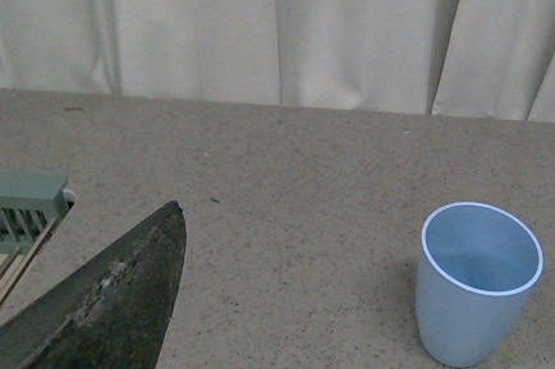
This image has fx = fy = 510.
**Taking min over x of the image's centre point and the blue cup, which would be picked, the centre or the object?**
the centre

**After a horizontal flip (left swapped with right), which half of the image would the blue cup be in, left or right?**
left

